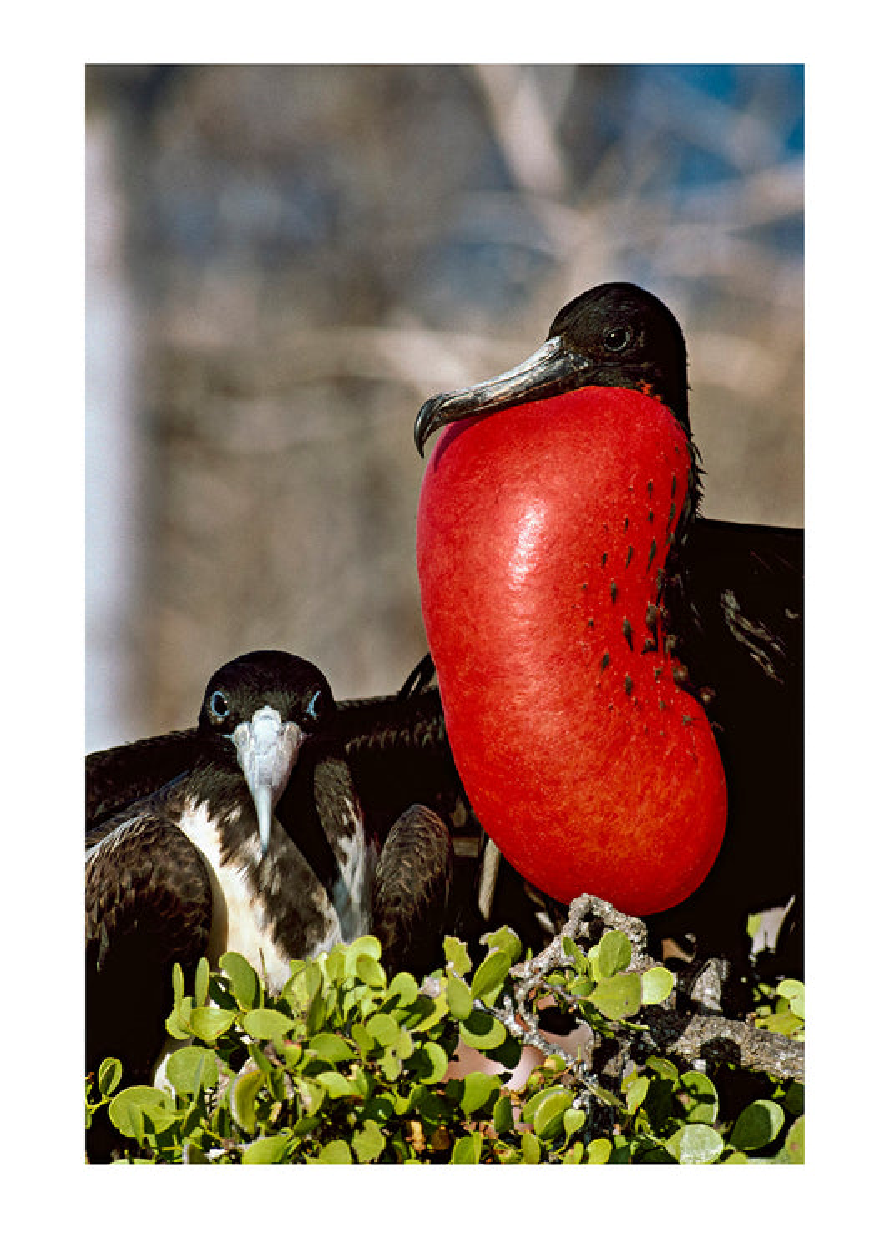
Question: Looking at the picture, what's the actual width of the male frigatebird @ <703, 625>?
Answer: about 47.0cm

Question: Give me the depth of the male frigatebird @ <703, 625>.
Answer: about 123.9cm

